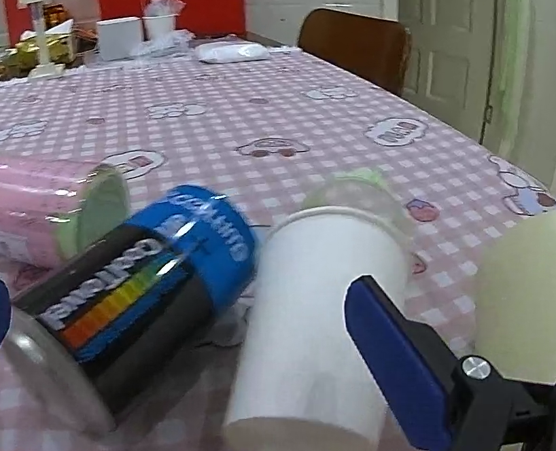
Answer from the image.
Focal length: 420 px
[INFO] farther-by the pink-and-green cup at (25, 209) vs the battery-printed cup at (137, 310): 5 cm
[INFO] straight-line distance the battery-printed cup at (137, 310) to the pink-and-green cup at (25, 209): 11 cm
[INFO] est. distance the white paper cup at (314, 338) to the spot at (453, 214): 22 cm
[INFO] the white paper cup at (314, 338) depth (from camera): 13 cm
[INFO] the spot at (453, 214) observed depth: 31 cm
